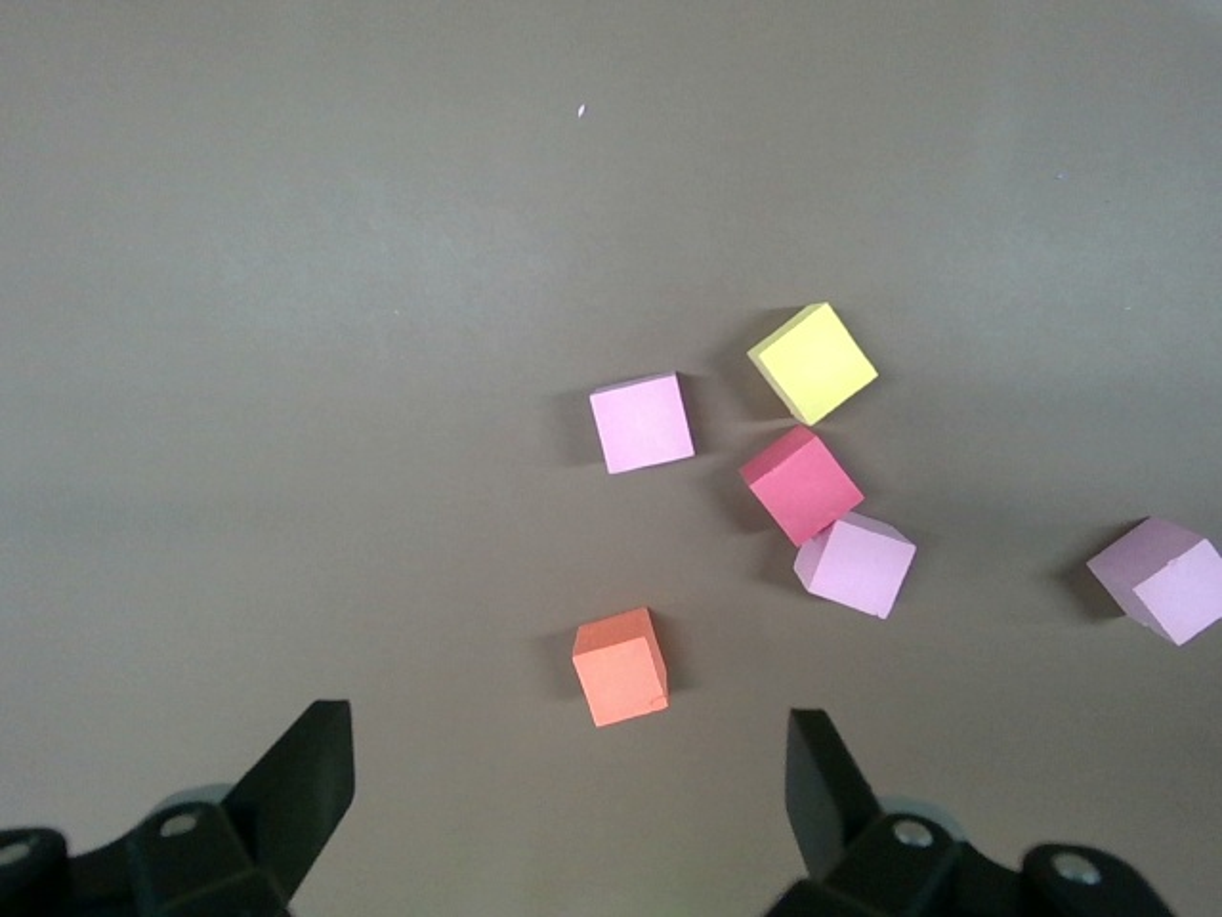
### Suppose the pale pink cube at (854,564) and the red block at (617,658) swapped positions. From the camera's view, which side of the red block at (617,658) would the pale pink cube at (854,564) sit on, right or left?
left

### If the pale pink cube at (854,564) were turned to face the red block at (617,658), would it be facing to the right or left in the photo?
left

### If the photo is revealed on screen with a downward wipe, which of the pink block at (799,482) or the red block at (617,658) shows up first?
the pink block

